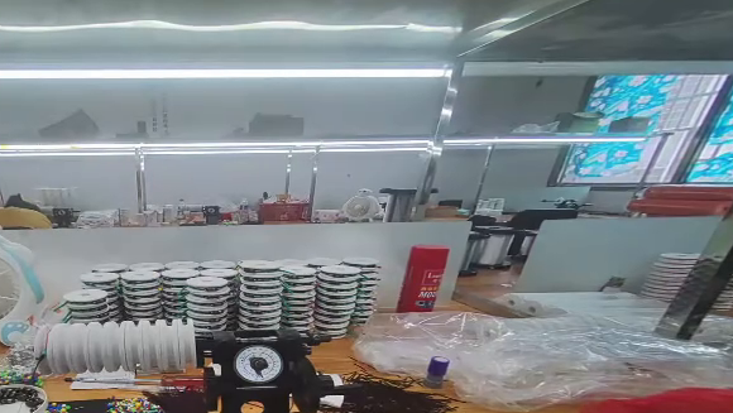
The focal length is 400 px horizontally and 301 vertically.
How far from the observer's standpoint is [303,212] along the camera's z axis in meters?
3.47

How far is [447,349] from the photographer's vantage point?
0.65 metres

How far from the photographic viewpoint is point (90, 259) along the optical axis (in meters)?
0.67

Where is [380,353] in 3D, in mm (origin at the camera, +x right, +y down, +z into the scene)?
(36, 296, 636)

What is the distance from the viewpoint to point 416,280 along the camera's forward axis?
90.8 cm

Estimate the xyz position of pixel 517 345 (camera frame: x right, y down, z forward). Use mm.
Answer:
(188, 237, 590)

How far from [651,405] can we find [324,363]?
0.38m

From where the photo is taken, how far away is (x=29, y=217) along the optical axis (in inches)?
71.71

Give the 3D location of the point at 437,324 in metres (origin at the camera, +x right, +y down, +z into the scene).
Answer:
(0.116, 0.245, 0.697)

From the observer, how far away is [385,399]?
1.742 ft

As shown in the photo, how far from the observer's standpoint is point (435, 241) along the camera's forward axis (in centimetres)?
97.6

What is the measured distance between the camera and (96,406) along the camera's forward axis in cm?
35.8

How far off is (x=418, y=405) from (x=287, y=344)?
263mm

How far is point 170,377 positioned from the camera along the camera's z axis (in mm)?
451
